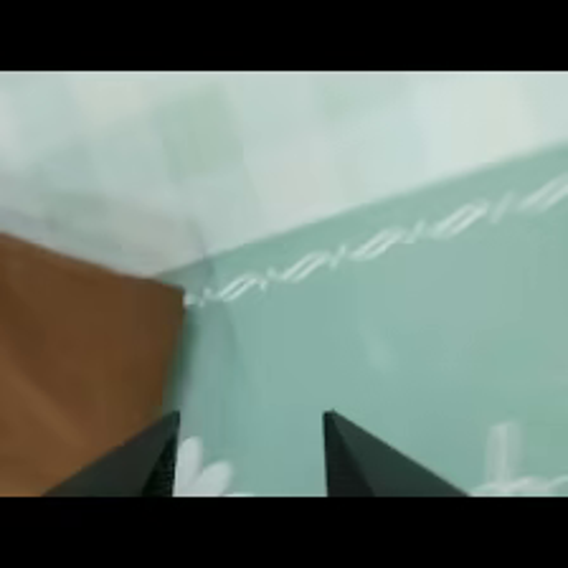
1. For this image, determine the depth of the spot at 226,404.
30.7 centimeters.
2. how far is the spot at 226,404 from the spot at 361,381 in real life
7.3 centimeters.
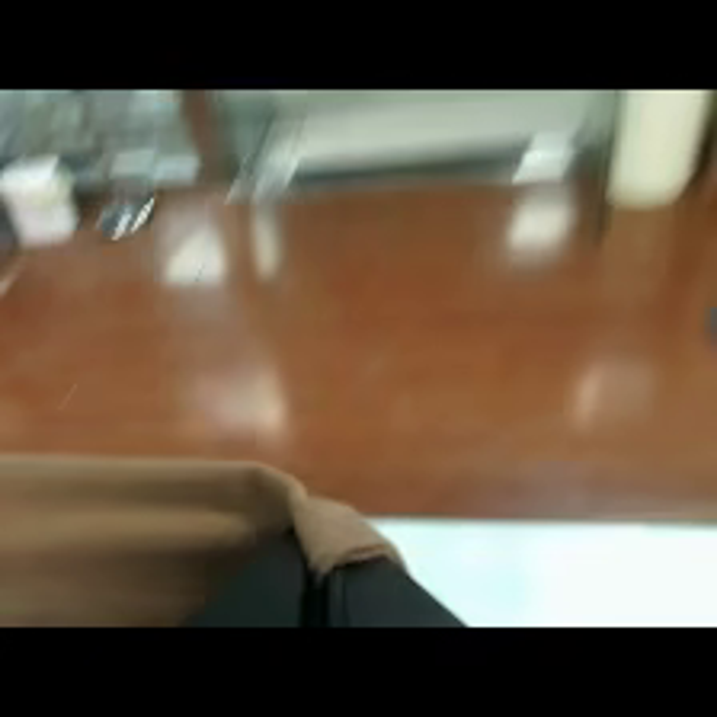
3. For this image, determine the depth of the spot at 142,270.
128.0 centimeters.
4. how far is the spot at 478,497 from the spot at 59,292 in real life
81.8 centimeters.
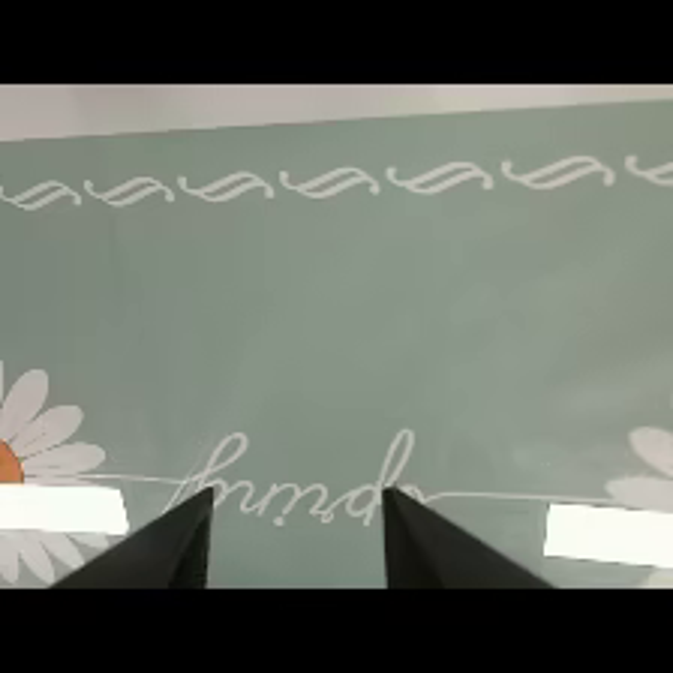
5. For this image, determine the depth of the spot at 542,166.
22.5 centimeters.
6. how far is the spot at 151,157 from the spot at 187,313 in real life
6.0 centimeters.
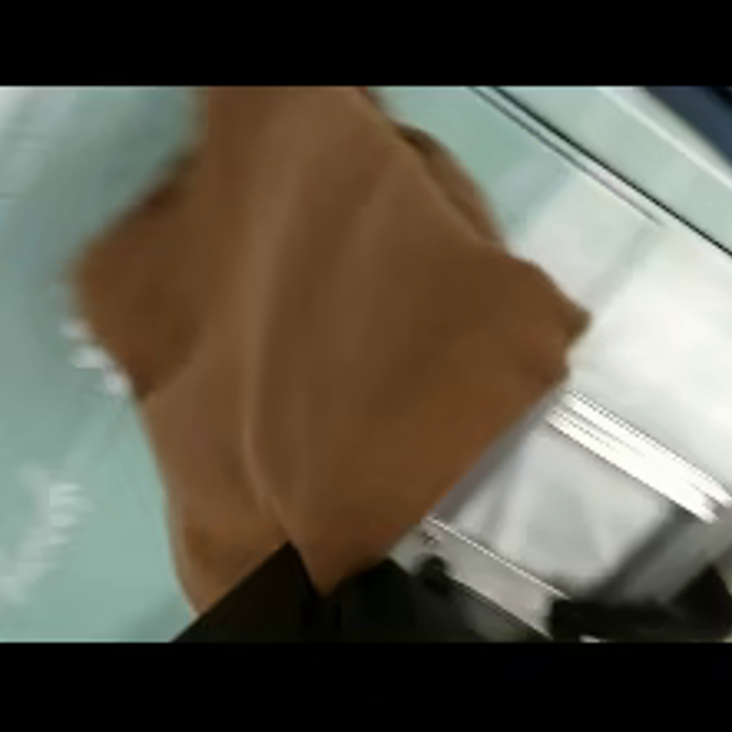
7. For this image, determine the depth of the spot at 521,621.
49.2 centimeters.
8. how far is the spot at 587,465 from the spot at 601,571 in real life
7.4 centimeters.
